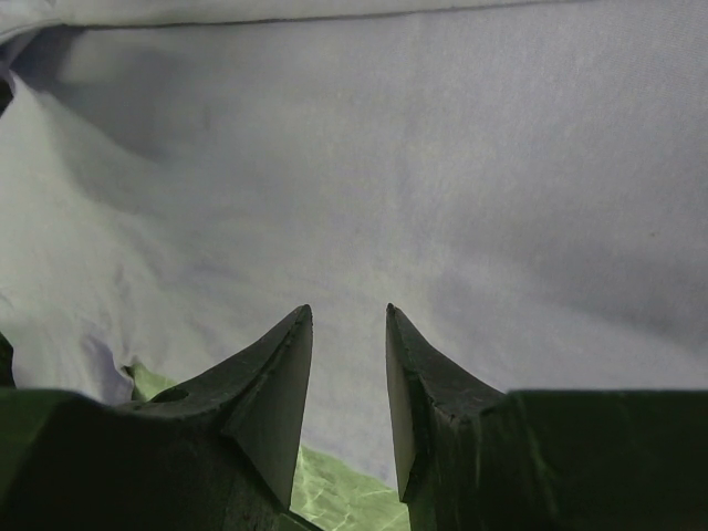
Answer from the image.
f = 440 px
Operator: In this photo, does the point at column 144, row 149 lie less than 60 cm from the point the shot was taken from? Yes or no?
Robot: Yes
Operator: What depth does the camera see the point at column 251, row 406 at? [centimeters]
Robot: 7.7 cm
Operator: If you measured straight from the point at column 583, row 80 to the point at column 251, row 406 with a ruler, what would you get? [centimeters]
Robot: 15.3 cm
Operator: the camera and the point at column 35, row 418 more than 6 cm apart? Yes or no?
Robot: No
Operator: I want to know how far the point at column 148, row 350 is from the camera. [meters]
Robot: 0.334 m
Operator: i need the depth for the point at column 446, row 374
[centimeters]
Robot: 8.8 cm
